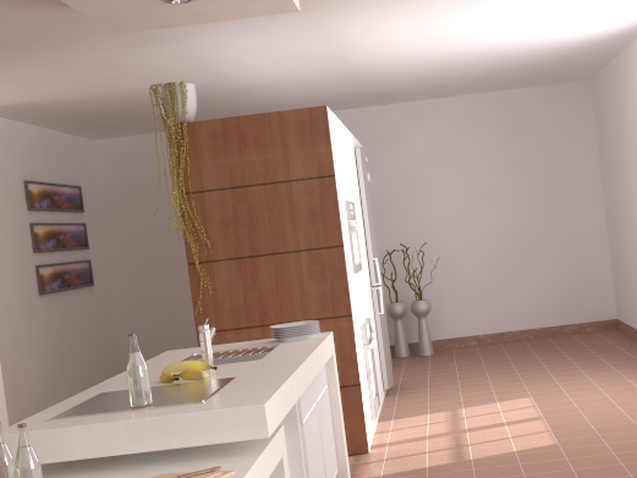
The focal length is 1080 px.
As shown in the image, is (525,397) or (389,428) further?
(525,397)

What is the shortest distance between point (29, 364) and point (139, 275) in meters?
2.53

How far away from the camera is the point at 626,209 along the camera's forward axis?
944 centimetres

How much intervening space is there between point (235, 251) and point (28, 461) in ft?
11.3

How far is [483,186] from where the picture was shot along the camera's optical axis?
35.3 feet

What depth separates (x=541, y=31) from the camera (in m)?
7.45

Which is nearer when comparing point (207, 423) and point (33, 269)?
point (207, 423)

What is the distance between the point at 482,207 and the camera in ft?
35.3

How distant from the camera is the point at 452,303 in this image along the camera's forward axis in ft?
35.4

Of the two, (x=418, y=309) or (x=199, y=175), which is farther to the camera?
(x=418, y=309)

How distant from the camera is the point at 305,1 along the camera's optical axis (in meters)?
5.75

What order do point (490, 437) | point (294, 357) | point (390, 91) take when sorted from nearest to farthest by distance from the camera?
point (294, 357) < point (490, 437) < point (390, 91)

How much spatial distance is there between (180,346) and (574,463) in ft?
21.1

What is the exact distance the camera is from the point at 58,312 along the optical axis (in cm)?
950

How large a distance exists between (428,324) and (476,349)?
604mm

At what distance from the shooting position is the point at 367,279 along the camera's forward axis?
7.87 meters

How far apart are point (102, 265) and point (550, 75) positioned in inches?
186

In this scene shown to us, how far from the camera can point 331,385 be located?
521 centimetres

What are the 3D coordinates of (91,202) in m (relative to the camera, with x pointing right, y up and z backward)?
(-2.20, 0.35, -10.80)

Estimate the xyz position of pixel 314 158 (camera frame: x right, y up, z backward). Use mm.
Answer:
(-18, 456, -6186)

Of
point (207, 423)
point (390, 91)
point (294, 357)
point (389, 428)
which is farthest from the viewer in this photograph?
point (390, 91)

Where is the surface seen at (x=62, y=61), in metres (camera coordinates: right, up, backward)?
(-1.53, 1.07, -6.73)

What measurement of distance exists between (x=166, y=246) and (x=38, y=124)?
2119 millimetres
